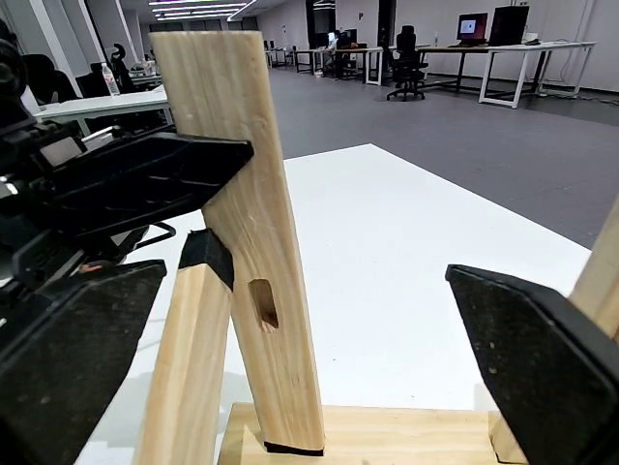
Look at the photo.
- which farther the point at (271,219) vs the point at (273,409): the point at (273,409)
- distance from the point at (120,245) to the point at (424,437): 8.4 inches
- more remote of the point at (424,437) and the point at (120,245): the point at (424,437)
- the point at (531,367) depth (from camera): 2.6 inches
- the point at (531,367) / the point at (271,219) distance: 3.5 inches
- measured depth of the point at (256,313): 5.5 inches
